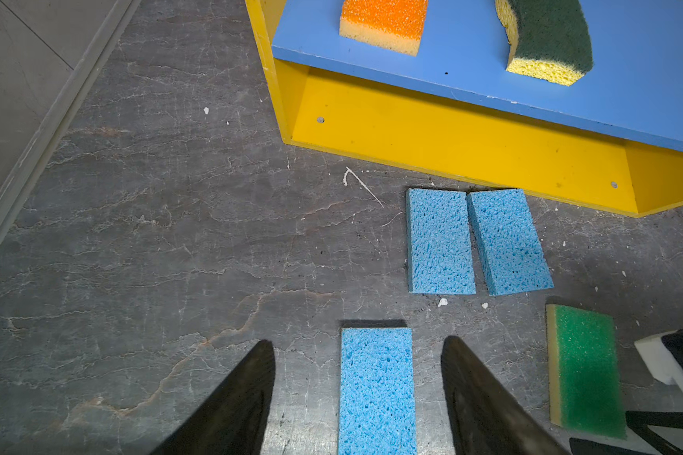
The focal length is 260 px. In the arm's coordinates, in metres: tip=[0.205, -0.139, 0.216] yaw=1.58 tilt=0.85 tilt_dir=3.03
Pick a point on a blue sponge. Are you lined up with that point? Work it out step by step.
Blue sponge: at (376, 403)
Where the gripper would land if it went straight down: (330, 332)
Gap right in the picture ≈ 0.046 m
Gap up in the picture ≈ -0.059 m
Picture right, in the arm's axes = (cos(yaw), sin(yaw)) = (cos(1.58), sin(1.58)) = (-0.009, 1.000)
Picture up, in the arm's axes = (-sin(yaw), cos(yaw)) = (-1.000, -0.009)
Move = gap right × picture right + gap up × picture up = 0.046 × (-0.009, 1.000) + (-0.059) × (-1.000, -0.009) = (0.059, 0.047) m
New position = tip + move = (0.205, -0.139) + (0.059, 0.047) = (0.264, -0.092) m
Length of the move = √(0.059² + 0.047²) = 0.075 m
Lined up (within 0.02 m)? 0.075 ≥ 0.02, so no
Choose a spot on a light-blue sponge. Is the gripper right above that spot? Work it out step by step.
Light-blue sponge: at (439, 254)
Where the gripper would land if it went straight down: (330, 332)
Gap right in the picture ≈ 0.125 m
Gap up in the picture ≈ 0.079 m
Picture right, in the arm's axes = (cos(yaw), sin(yaw)) = (cos(1.58), sin(1.58)) = (-0.009, 1.000)
Picture up, in the arm's axes = (-sin(yaw), cos(yaw)) = (-1.000, -0.009)
Move = gap right × picture right + gap up × picture up = 0.125 × (-0.009, 1.000) + 0.079 × (-1.000, -0.009) = (-0.080, 0.124) m
New position = tip + move = (0.205, -0.139) + (-0.080, 0.124) = (0.125, -0.015) m
Length of the move = √((-0.080)² + 0.124²) = 0.148 m
Lined up (within 0.02 m)? 0.148 ≥ 0.02, so no
